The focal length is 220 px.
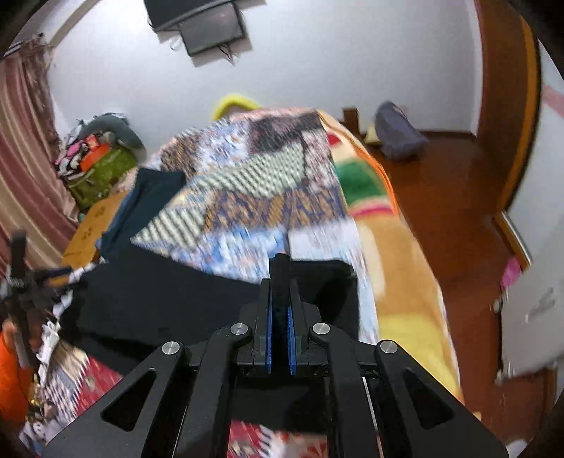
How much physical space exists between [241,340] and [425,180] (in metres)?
1.475

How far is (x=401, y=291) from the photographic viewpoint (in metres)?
0.221

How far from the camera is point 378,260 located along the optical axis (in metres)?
0.249

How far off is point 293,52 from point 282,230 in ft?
4.546

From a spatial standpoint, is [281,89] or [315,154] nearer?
[315,154]

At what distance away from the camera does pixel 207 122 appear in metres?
1.452

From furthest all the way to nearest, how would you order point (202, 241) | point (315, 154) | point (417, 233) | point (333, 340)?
point (417, 233) > point (315, 154) > point (202, 241) > point (333, 340)

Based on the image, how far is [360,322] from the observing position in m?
0.202

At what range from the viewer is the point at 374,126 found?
4.407 ft

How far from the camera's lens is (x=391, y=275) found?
235 millimetres

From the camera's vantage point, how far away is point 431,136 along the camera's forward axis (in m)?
1.430

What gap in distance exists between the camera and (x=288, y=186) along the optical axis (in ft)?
1.530

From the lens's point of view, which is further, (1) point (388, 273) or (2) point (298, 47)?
(2) point (298, 47)

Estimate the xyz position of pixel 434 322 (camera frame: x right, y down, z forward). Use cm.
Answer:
(19.2, 10.8, 19.6)

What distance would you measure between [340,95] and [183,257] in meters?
1.527

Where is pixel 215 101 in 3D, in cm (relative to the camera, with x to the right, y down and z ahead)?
(-43.3, -95.5, 132.6)

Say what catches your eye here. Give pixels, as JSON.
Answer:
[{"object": "pants", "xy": [158, 299]}]

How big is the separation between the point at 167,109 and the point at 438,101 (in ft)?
7.215
